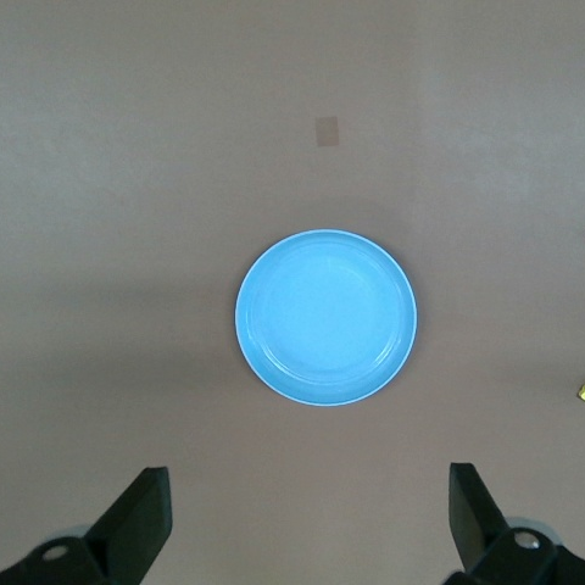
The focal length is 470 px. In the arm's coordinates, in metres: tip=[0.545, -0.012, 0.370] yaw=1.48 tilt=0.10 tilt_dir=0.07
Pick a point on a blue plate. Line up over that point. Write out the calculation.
Blue plate: pixel (327, 311)
Spot straight below the gripper: (327, 291)
Offset right in the image: about -0.002 m
Offset up in the image: about -0.023 m
Image right, in the arm's axes = (cos(yaw), sin(yaw)) = (cos(1.48), sin(1.48)) = (0.091, 0.996)
Image up, in the arm's axes = (-sin(yaw), cos(yaw)) = (-0.996, 0.091)
Move = offset right * image right + offset up * image up = -0.002 * (0.091, 0.996) + (-0.023) * (-0.996, 0.091) = (0.023, -0.004) m
New position = tip + move = (0.545, -0.012) + (0.023, -0.004) = (0.568, -0.016) m
Distance to move = sqrt(0.023^2 + (-0.004)^2) = 0.023 m
Lined up before moving (within 0.02 m)? 0.023 >= 0.02, so no
